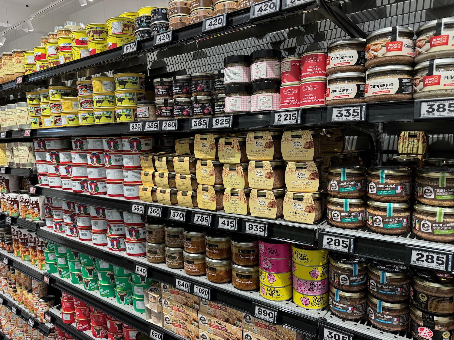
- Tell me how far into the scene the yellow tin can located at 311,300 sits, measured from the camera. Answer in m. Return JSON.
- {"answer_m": 0.882}
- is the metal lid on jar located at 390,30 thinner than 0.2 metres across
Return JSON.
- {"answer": true}
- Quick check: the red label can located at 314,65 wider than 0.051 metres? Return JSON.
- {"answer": true}
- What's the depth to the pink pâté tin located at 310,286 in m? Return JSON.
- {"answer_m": 0.880}
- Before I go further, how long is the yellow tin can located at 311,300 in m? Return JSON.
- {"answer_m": 0.079}
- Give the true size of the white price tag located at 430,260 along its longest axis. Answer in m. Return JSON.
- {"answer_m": 0.070}
